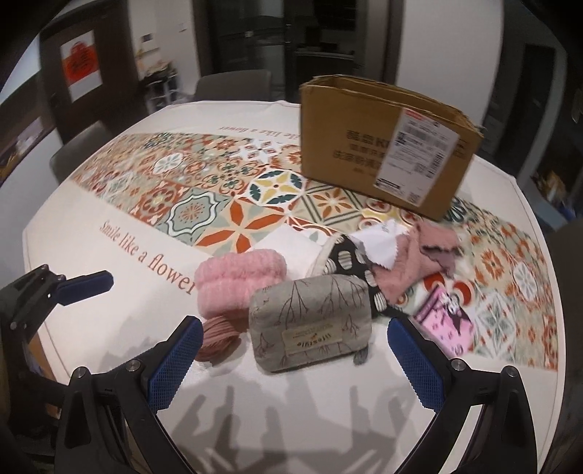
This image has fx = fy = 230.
If a lidar swept both from the same distance, which of the fluffy pink roll at (239, 286) or the open cardboard box at (383, 150) would it hit with more beams?

the open cardboard box

Would you need to subtract from the pink packet at (446, 323)'s x-coordinate to reach the centre's x?

yes

